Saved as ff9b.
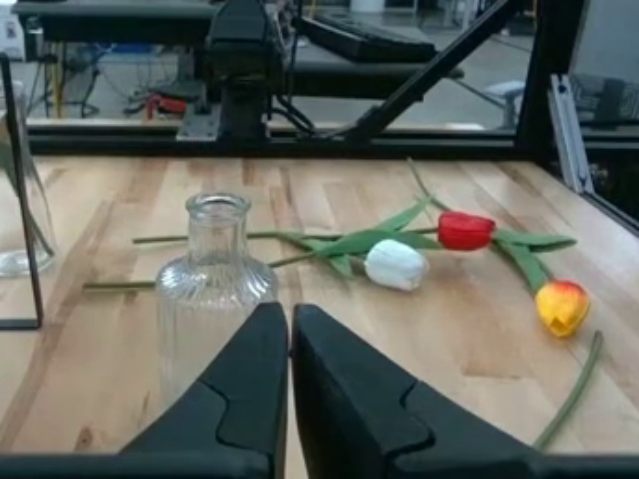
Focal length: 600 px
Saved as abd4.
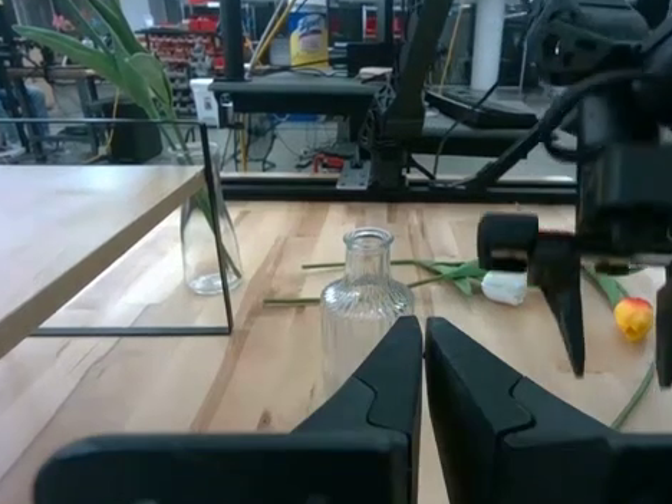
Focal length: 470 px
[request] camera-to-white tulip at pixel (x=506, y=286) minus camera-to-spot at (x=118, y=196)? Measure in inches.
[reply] By about 5.4 in.
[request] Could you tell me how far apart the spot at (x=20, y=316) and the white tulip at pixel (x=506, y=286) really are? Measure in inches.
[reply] Looks like 14.4 in.
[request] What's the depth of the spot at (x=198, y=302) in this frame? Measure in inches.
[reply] Around 17.6 in.
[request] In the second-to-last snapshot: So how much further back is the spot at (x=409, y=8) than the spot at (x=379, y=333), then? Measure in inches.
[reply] Depth difference is 120.5 in.
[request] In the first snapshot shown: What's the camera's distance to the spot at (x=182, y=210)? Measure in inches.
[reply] Roughly 21.4 in from the viewpoint.
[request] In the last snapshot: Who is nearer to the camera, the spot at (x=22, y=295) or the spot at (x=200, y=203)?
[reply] Closer: the spot at (x=22, y=295)
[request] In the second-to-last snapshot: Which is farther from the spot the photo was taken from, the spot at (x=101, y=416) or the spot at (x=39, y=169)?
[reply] the spot at (x=39, y=169)
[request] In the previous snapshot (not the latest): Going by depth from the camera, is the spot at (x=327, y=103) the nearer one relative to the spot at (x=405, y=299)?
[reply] No.
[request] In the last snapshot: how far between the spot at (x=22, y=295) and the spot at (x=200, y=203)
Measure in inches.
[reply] About 8.1 in apart.
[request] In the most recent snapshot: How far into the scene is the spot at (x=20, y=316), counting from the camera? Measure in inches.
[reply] 6.7 in, roughly.
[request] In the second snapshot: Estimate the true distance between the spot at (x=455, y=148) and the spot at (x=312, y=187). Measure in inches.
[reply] I'd say 13.4 in.
